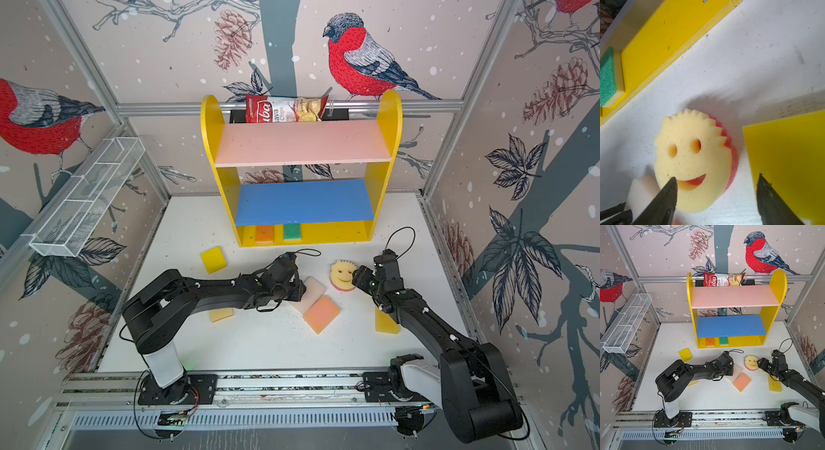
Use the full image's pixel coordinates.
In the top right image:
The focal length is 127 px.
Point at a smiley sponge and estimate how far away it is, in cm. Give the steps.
Location: (691, 161)
Edge pixels: (662, 121), (722, 194)
Size in pixels = √((722 − 662)² + (194 − 121)²) = 94 px
Real size ≈ 10.5 cm
Depth = focal length × real size ÷ size in pixels = 127 × 10.5 ÷ 94 = 14.2 cm
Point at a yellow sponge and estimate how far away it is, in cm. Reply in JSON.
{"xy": [811, 165], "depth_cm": 9.1}
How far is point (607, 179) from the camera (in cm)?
29.0
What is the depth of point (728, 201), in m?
0.148
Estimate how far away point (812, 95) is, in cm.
12.0
